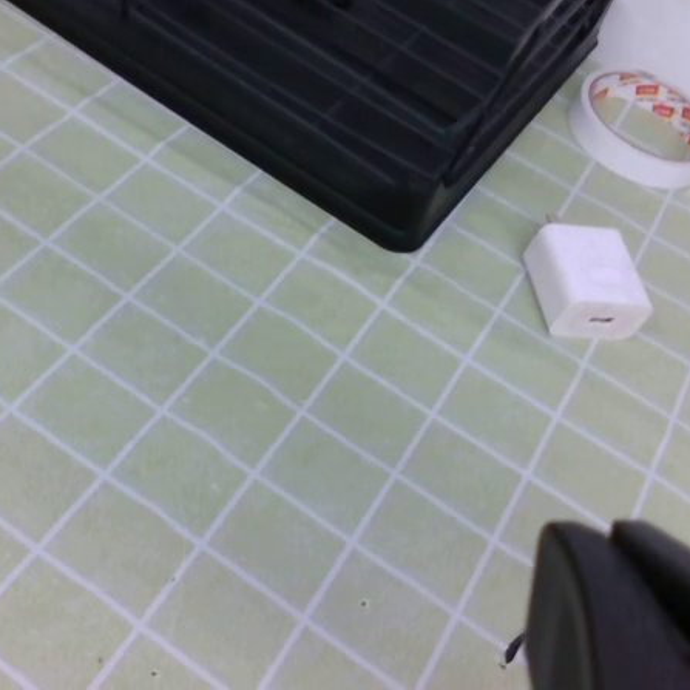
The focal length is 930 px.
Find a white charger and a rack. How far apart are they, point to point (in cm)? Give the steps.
White charger: pixel (590, 289), depth ≈ 45.7 cm
Rack: pixel (263, 42), depth ≈ 50.7 cm
Offset in the image plane ≈ 20.8 cm
Depth offset = 50.7 − 45.7 = 5.0 cm
Straight-line distance = √(offset in the image plane² + depth offset²) = √(20.8² + 5.0²) = 21.4 cm
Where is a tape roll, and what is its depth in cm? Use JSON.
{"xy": [630, 119], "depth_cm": 60.5}
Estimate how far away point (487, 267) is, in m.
0.493
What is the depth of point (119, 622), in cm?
34.0
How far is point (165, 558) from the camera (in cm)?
35.8
